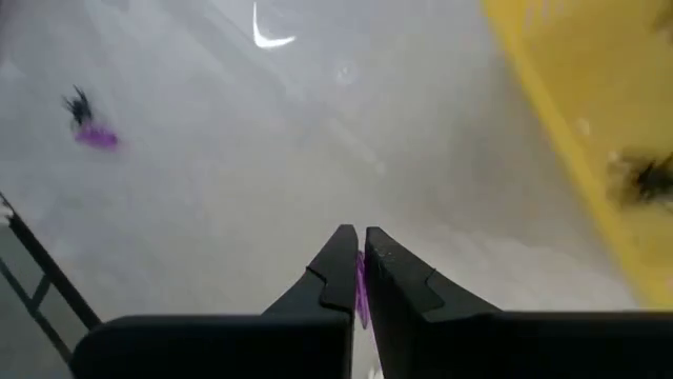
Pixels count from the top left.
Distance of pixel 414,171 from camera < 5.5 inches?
No
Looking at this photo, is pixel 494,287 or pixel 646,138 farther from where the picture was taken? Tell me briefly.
Pixel 494,287, it's more distant.
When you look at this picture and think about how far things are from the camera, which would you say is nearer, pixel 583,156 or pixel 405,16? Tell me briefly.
That's pixel 583,156.
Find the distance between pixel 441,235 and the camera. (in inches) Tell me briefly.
It's roughly 7.3 inches from the lens.
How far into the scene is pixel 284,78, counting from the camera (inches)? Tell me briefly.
Close to 8.2 inches.
